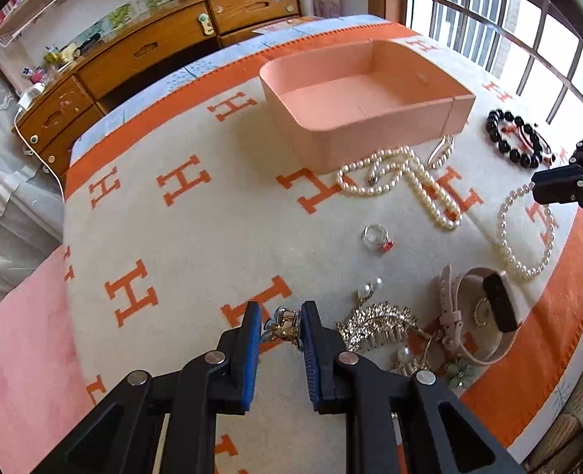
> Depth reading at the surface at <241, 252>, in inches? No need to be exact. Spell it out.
Seven inches.
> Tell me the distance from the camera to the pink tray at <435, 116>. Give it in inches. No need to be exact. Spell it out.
Seven inches.
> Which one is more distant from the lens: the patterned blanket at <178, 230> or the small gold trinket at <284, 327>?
The patterned blanket.
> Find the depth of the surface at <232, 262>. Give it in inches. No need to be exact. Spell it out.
Seven inches.
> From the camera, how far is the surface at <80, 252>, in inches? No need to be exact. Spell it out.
Eight inches.
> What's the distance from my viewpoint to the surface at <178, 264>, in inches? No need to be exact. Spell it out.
Seven inches.
